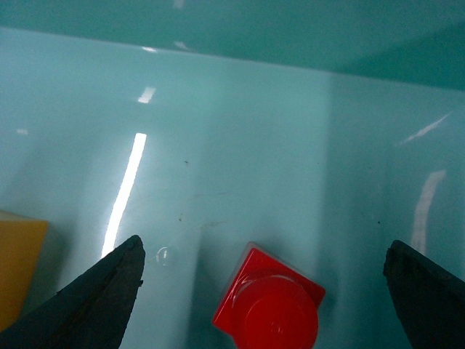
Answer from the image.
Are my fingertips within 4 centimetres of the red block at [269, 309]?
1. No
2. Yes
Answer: 2
